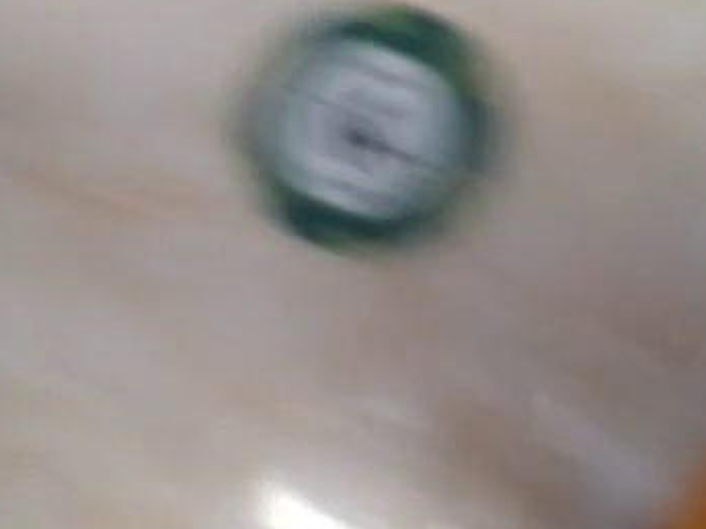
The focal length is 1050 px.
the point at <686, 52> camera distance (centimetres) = 14.9
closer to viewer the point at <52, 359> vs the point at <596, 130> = point at <596, 130>
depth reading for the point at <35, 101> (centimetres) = 18.6
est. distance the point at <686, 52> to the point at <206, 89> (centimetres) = 7.8
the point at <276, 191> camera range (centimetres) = 17.0
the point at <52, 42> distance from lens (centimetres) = 18.5
